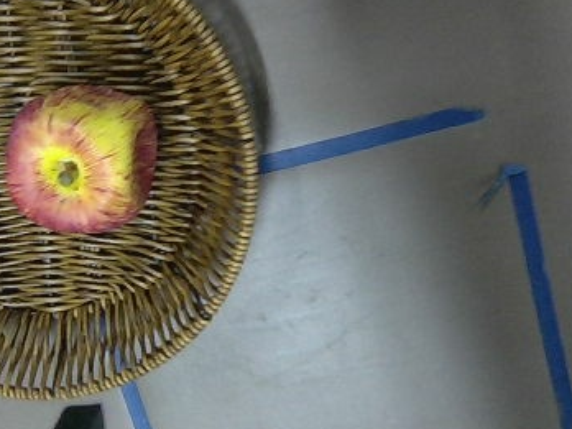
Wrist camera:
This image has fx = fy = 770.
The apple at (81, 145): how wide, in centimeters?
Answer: 7 centimeters
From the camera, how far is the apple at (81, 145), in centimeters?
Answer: 33 centimeters
